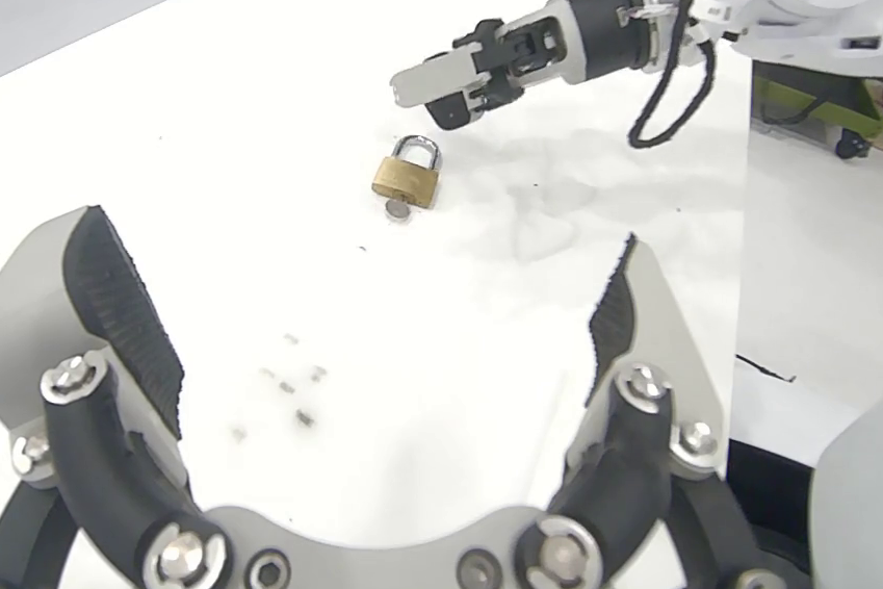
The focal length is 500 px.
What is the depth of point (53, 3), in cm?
166.0
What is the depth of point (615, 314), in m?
0.11
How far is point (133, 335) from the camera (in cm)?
9.6
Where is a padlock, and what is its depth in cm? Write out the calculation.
Pixel: (407, 173)
Endpoints: (384, 158), (438, 181)
Apparent size = sqrt((438 - 384)^2 + (181 - 158)^2) = 59 px
Actual size ≈ 4.2 cm
Depth = focal length * actual size / apparent size = 500 * 4.2 / 59 = 35.6 cm
